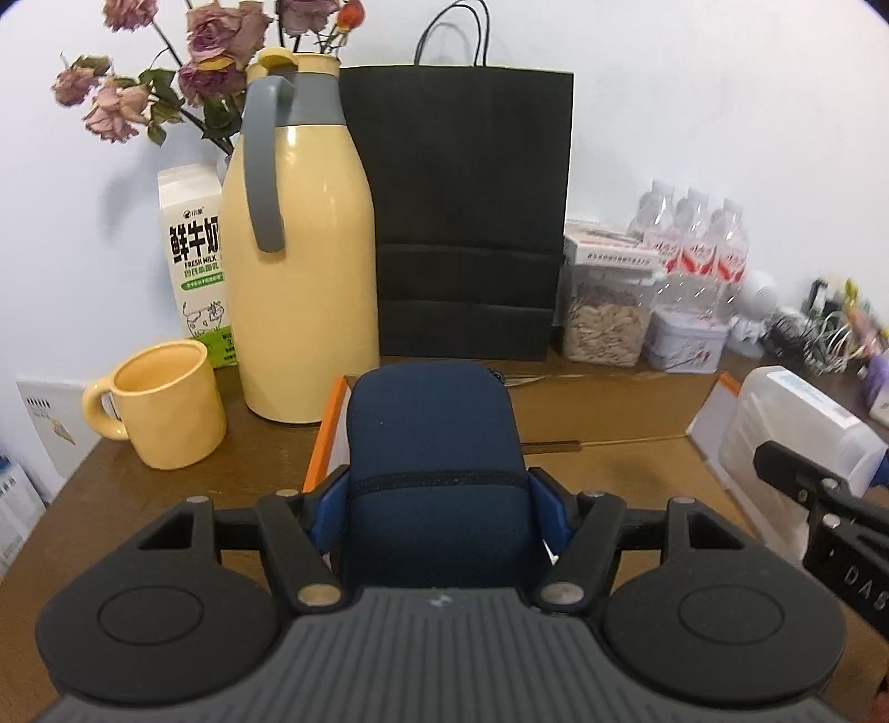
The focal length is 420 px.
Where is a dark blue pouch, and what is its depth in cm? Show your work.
Location: (434, 445)
Endpoints: (347, 476), (528, 473)
Size in the image = √((528 − 347)² + (476 − 473)²) = 181 px
True size ≈ 6.1 cm
Distance from the camera = focal length × true size ÷ size in the image = 420 × 6.1 ÷ 181 = 14.2 cm
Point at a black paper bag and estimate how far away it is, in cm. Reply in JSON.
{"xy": [467, 223], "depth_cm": 41.2}
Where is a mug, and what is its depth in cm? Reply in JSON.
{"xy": [167, 404], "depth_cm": 26.3}
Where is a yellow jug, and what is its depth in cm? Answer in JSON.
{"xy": [303, 278], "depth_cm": 29.4}
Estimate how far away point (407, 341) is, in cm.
46.7
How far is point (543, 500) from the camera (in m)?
0.12
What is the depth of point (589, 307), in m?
0.44
